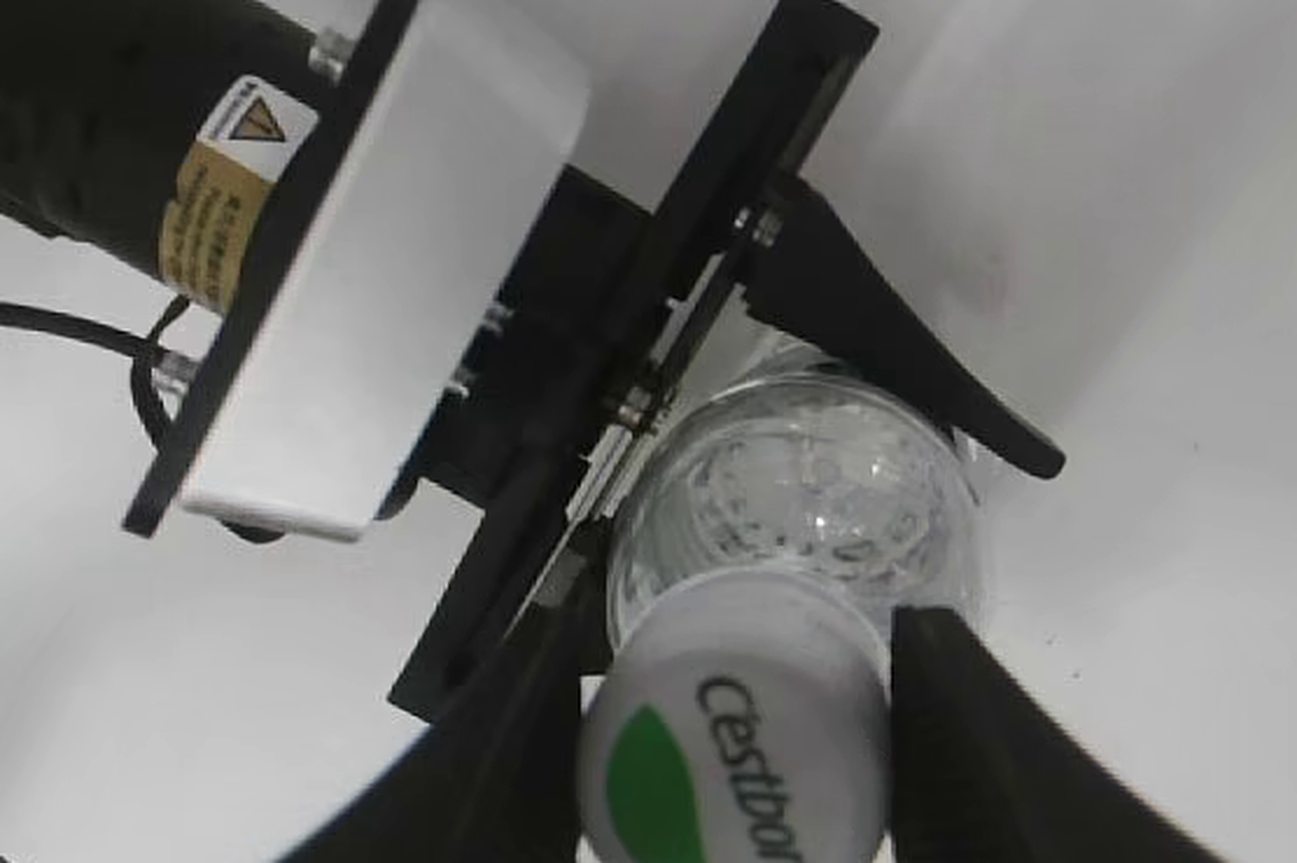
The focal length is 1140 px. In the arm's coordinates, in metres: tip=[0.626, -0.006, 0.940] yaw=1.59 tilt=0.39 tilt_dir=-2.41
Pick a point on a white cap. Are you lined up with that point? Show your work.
White cap: pixel (735, 784)
Going straight down, the gripper lands at: (741, 696)
Offset right in the picture ≈ 0.010 m
Offset up in the picture ≈ 0.011 m (as if seen from straight overhead; perspective puts the point's pixel below the landing spot)
Picture right, in the arm's axes = (cos(yaw), sin(yaw)) = (cos(1.59), sin(1.59)) = (-0.019, 1.000)
Picture up, in the arm's axes = (-sin(yaw), cos(yaw)) = (-1.000, -0.019)
Move = offset right × picture right + offset up × picture up = 0.010 × (-0.019, 1.000) + 0.011 × (-1.000, -0.019) = (-0.011, 0.010) m
New position = tip + move = (0.626, -0.006) + (-0.011, 0.010) = (0.615, 0.004) m
Distance to move = √((-0.011)² + 0.010²) = 0.015 m
Lined up (within 0.02 m)? 0.015 < 0.02, so yes
